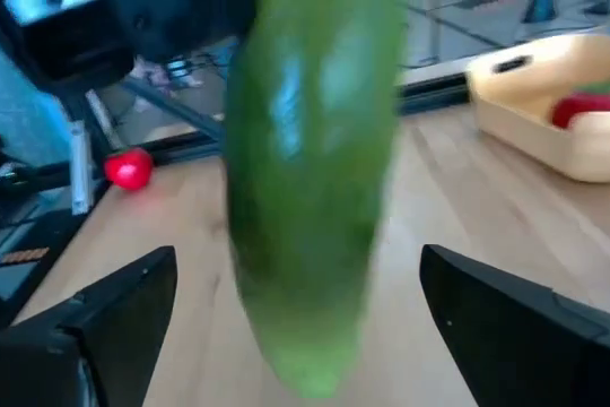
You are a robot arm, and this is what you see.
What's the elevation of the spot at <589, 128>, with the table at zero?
6.4 cm

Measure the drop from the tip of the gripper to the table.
17.3 cm

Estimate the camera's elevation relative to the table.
24.9 cm

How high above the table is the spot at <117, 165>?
5.2 cm

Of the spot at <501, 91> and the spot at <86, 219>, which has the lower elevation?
the spot at <86, 219>

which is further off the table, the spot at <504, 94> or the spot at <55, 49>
the spot at <55, 49>

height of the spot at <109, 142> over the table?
6.0 cm

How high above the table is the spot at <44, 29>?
24.8 cm

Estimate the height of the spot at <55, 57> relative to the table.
23.8 cm

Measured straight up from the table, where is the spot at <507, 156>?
0.0 cm

